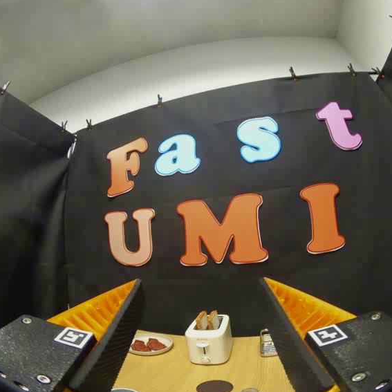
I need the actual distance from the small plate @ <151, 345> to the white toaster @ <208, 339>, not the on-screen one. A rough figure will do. 31 cm
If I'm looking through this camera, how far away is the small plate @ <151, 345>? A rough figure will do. 66 cm
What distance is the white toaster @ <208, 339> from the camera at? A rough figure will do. 50 cm
